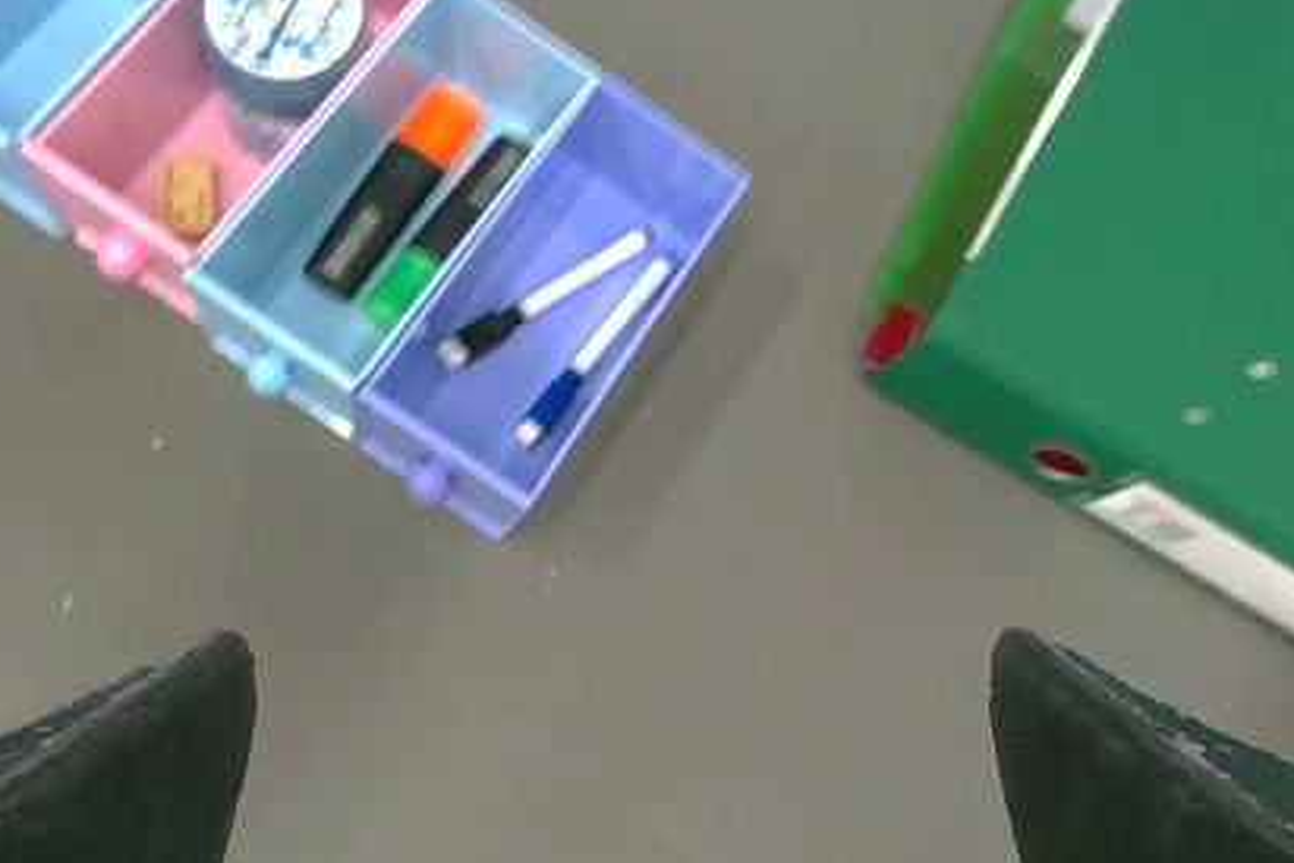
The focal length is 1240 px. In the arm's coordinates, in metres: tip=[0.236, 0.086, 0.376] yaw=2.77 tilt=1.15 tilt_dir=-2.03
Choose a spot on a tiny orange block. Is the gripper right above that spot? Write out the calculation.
Tiny orange block: at (190, 196)
Spot straight below the gripper: (433, 773)
Gap right in the picture ≈ -0.116 m
Gap up in the picture ≈ 0.234 m
Picture right, in the arm's axes = (cos(yaw), sin(yaw)) = (cos(2.77), sin(2.77)) = (-0.932, 0.363)
Picture up, in the arm's axes = (-sin(yaw), cos(yaw)) = (-0.363, -0.932)
Move = gap right × picture right + gap up × picture up = -0.116 × (-0.932, 0.363) + 0.234 × (-0.363, -0.932) = (0.023, -0.260) m
New position = tip + move = (0.236, 0.086) + (0.023, -0.260) = (0.259, -0.174) m
Length of the move = √(0.023² + (-0.260)²) = 0.261 m
Lined up (within 0.02 m)? 0.261 ≥ 0.02, so no
